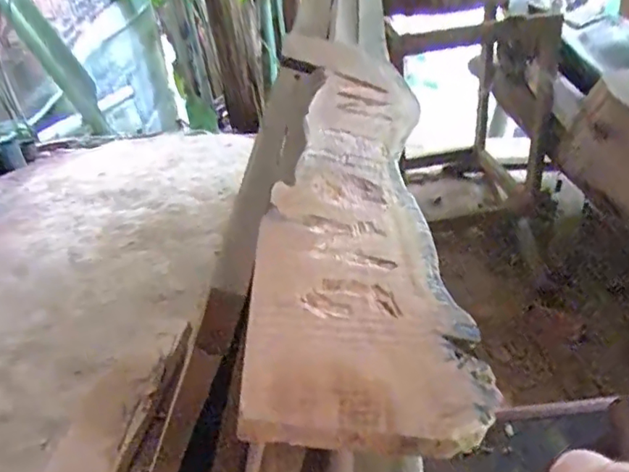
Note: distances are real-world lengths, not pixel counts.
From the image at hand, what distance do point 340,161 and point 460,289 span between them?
1.405 meters

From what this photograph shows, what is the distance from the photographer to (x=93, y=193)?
2102 mm

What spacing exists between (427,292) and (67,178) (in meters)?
2.130

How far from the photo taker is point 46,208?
207.8 centimetres

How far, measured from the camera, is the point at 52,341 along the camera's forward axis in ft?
4.767

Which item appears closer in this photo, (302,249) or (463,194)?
(302,249)

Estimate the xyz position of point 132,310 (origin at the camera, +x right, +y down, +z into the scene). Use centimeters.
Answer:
(-50.2, 20.6, 155.6)

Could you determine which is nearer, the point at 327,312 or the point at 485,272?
the point at 327,312

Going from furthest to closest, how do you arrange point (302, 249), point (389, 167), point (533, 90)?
point (533, 90), point (389, 167), point (302, 249)

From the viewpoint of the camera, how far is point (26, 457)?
1.184 metres

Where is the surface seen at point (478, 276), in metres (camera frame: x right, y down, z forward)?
(0.516, 0.128, 1.765)

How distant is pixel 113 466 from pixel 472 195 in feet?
4.463

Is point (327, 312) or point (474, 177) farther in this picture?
point (474, 177)

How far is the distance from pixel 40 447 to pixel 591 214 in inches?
56.13

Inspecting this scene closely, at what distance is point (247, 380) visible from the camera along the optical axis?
266mm

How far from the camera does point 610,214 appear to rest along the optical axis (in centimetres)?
143.7

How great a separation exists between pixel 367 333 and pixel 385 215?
0.392 feet

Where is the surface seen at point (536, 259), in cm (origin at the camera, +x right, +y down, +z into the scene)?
(71.9, 7.5, 181.8)

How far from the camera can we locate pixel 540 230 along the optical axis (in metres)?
1.776

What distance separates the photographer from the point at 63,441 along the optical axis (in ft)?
3.951

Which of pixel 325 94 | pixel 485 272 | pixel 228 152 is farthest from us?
pixel 228 152

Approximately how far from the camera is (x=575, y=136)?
140.2 centimetres

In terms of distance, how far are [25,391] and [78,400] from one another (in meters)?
0.137
